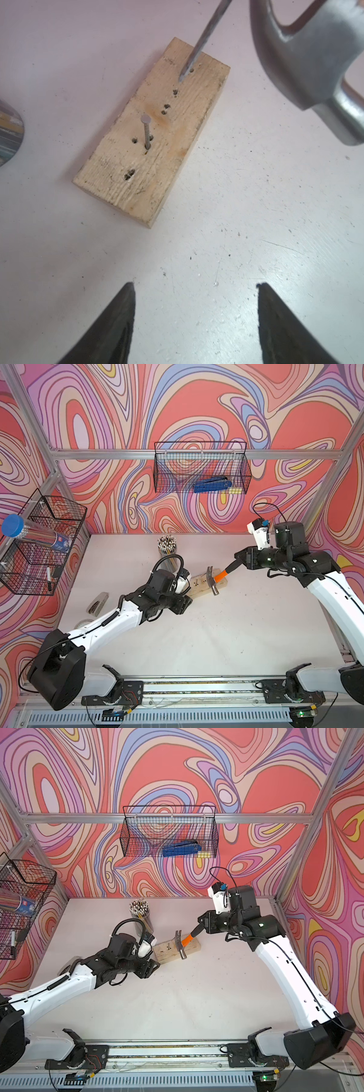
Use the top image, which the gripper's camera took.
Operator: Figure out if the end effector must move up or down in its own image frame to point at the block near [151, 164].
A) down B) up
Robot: B) up
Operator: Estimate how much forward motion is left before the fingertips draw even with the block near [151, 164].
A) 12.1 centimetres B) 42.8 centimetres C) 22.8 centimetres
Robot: A) 12.1 centimetres
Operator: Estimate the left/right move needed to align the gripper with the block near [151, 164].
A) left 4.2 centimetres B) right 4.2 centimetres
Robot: A) left 4.2 centimetres
